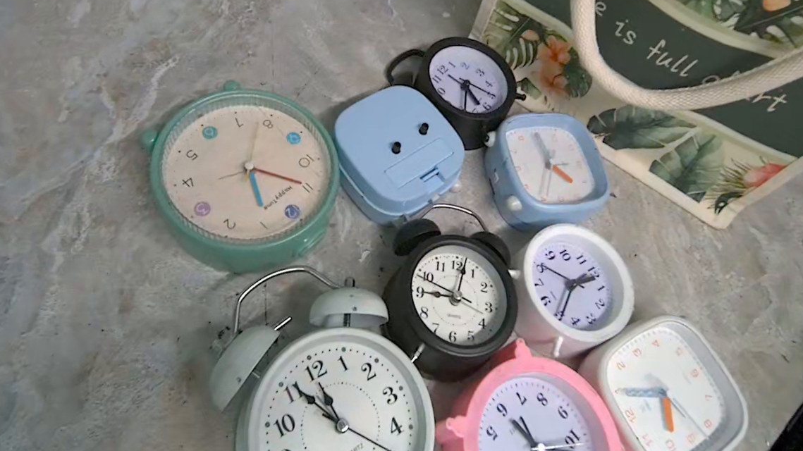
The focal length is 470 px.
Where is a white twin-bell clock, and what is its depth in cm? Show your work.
Location: (335, 434)
Endpoints: (235, 436), (418, 374)
Apparent size = sqrt((418 - 235)^2 + (436 - 374)^2) = 193 px
Actual size: about 10.3 cm
Depth = focal length * actual size / apparent size = 470 * 10.3 / 193 = 25.1 cm
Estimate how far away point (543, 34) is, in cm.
40.4
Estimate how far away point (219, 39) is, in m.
0.41
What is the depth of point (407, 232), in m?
0.34
